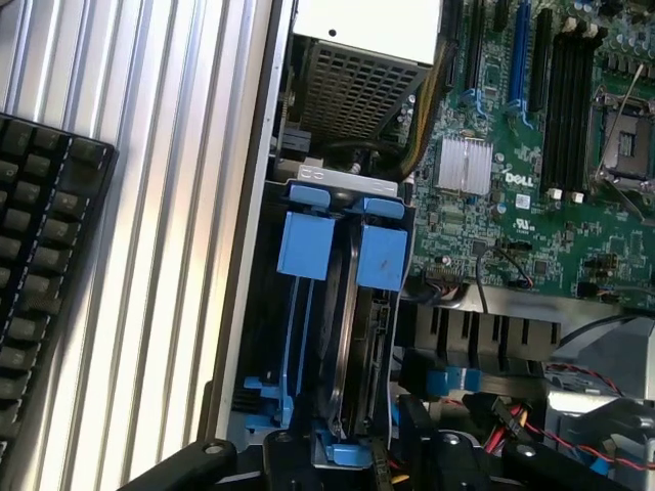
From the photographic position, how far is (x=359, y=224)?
0.180 metres

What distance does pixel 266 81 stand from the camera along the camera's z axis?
0.510 ft

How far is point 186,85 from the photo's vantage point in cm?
32.0

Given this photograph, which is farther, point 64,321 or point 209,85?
point 209,85

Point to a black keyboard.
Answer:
(41, 266)

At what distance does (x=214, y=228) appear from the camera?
1.046ft

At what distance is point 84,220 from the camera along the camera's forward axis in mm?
280

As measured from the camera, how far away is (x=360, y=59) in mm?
174

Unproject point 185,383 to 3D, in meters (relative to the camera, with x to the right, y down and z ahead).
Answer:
(-0.109, 0.103, 0.310)

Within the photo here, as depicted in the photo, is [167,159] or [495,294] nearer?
[167,159]

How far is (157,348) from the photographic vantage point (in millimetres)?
308

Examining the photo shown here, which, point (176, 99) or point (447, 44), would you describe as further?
point (176, 99)

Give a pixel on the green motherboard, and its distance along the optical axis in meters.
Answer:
(542, 205), 0.337 meters

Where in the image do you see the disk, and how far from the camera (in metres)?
(345, 338), 0.175 metres

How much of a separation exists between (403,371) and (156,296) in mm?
195

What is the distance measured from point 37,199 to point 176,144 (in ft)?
0.338

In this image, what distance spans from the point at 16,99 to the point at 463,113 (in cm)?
34.4

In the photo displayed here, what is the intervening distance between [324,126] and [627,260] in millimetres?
293

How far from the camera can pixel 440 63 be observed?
0.788 feet

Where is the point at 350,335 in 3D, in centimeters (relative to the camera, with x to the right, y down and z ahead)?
(1.0, 3.7, 17.4)
